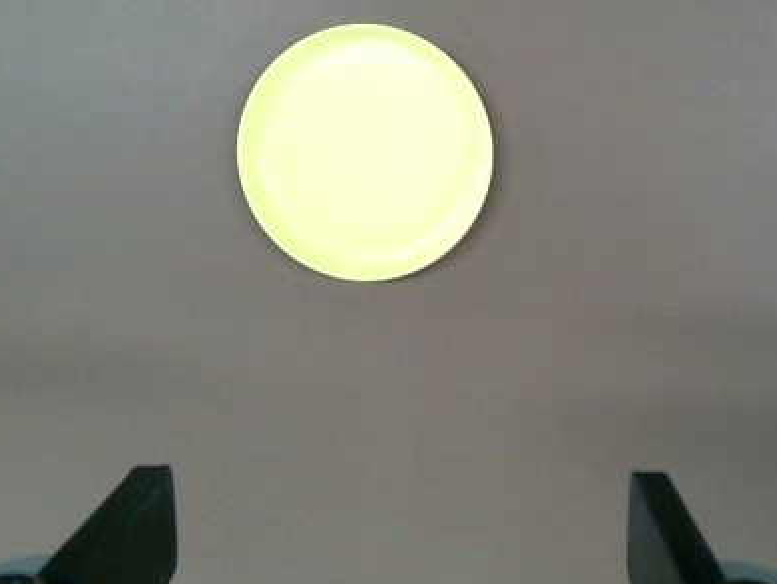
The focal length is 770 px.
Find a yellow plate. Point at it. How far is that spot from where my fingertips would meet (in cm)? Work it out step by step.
Where the fingertips would meet: at (410, 491), depth ≈ 16.4 cm
Yellow plate: at (365, 128), depth ≈ 56.0 cm
Ahead = object depth - fingertip depth = 56.0 - 16.4 = 39.6 cm
Right of the fingertips ≈ -5.8 cm
Down from the fingertips ≈ -11.9 cm
Total distance = √(ahead² + right² + down²) = √(39.6² + (-5.8)² + (-11.9)²) = 41.8 cm
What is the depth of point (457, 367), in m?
0.582
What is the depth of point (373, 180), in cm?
56.4
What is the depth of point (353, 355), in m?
0.584
